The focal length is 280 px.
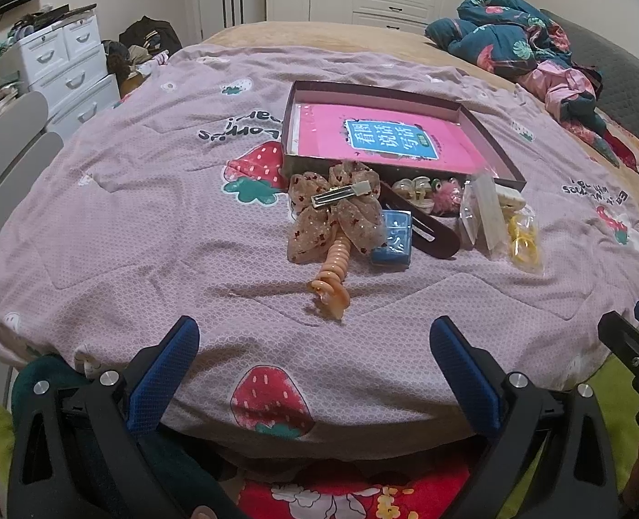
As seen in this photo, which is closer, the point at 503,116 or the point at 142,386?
the point at 142,386

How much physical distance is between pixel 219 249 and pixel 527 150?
21.11 inches

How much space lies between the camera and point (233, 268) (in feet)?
0.707

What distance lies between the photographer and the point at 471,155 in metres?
0.364

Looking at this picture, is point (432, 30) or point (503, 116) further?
point (432, 30)

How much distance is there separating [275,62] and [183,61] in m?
0.269

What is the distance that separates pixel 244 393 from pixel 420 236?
19.7 centimetres

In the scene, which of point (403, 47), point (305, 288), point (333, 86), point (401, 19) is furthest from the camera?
point (401, 19)

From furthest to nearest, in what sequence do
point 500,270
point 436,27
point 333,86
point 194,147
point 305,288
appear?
point 436,27, point 333,86, point 194,147, point 500,270, point 305,288

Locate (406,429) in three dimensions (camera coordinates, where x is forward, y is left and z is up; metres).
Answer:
(0.170, -0.063, -0.123)

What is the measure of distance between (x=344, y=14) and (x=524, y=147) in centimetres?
250.5

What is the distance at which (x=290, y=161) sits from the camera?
0.862 feet

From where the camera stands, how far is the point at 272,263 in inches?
8.77

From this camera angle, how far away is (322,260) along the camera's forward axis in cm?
22.9

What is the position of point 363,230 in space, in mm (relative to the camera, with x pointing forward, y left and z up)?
(212, -34, 22)

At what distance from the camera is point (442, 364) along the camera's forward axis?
3.89 inches

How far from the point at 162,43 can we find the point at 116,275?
2238 mm

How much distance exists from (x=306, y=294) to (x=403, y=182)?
0.494 feet

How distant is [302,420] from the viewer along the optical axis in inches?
6.46

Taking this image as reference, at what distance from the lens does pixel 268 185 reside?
0.281 m

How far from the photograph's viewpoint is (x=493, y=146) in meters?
0.342

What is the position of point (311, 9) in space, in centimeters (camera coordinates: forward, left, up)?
(180.7, 6.0, 226.2)

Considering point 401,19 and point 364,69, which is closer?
point 364,69
